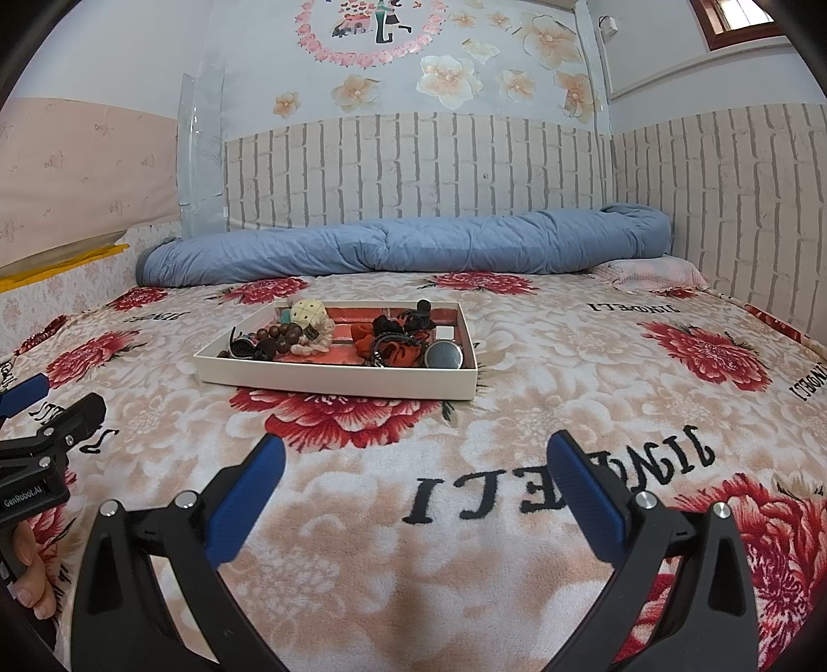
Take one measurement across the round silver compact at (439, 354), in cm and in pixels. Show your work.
Real size ≈ 4.1 cm
Edges: (424, 354), (462, 354)
Size in pixels = 462 − 424 = 38 px
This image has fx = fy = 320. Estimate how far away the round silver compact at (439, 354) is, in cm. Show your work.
Distance from the camera = focal length × real size / size in pixels = 320 × 4.1 / 38 = 34.5 cm
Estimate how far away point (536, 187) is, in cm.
122.4
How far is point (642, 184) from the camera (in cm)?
97.4
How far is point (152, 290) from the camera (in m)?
0.89
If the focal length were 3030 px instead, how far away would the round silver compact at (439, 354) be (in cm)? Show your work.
Distance from the camera = focal length × real size / size in pixels = 3030 × 4.1 / 38 = 326.9 cm
